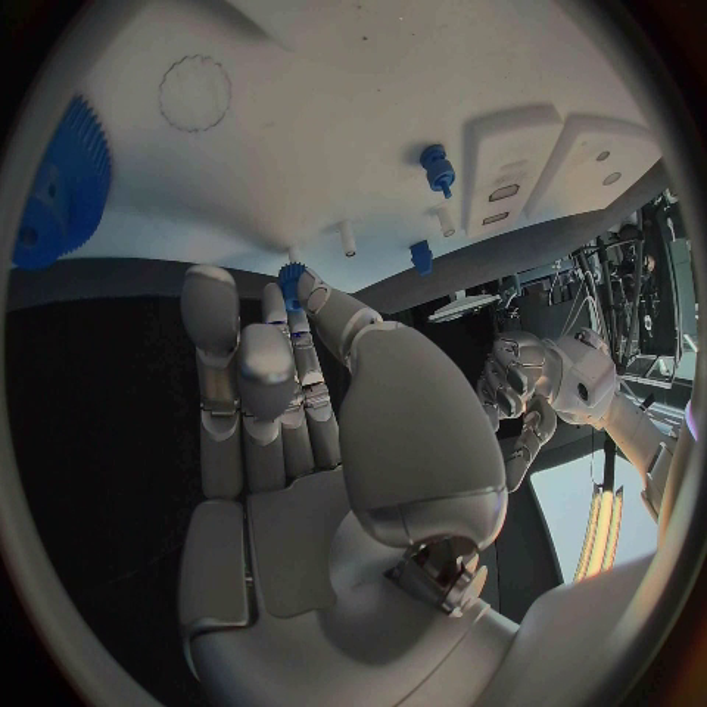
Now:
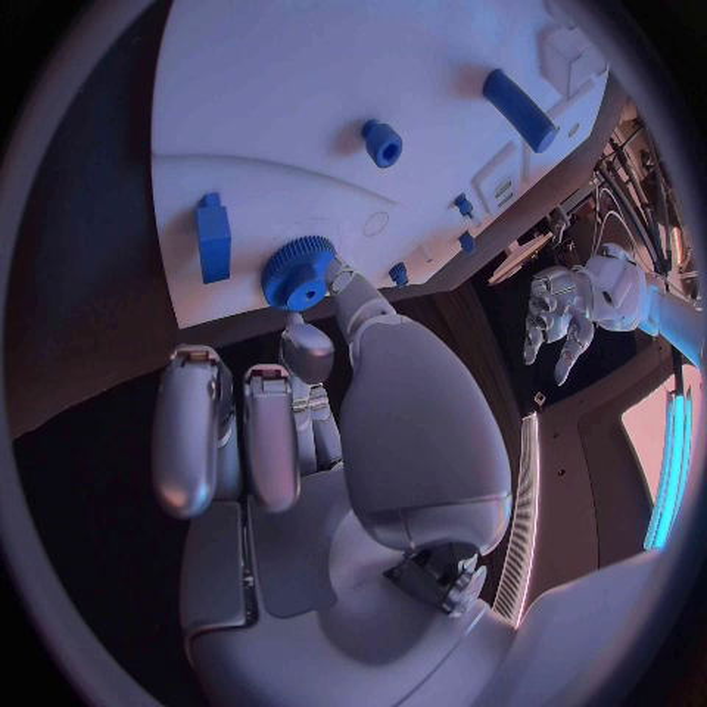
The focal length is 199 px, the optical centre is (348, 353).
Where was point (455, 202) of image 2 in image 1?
[425, 153]
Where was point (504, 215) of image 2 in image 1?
[474, 248]
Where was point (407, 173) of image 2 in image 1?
out of view
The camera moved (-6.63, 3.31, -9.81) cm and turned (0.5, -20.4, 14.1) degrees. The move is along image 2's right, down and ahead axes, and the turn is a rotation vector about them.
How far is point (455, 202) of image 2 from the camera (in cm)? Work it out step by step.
Same point in image 1: (425, 153)
Lens distortion: too large to triangulate
Estimated depth: about 16.1 cm
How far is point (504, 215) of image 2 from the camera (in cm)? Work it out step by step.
Same point in image 1: (474, 248)
Lens distortion: too large to triangulate
Estimated depth: about 25.5 cm
